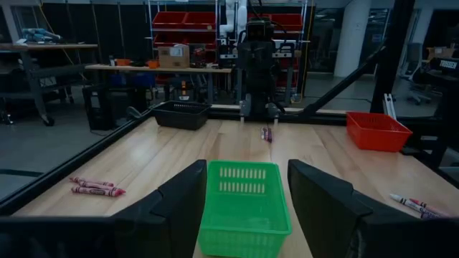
Nudging the reddish crayon seen at 80,190 so it sits nearer the image's vertical centre line means moving it which way, left or right?
1) left 2) right

2

Splitting the image down the middle and listing items per half, on which half's list, left or right, does the reddish crayon seen at 80,190 not appear?
1) right 2) left

1

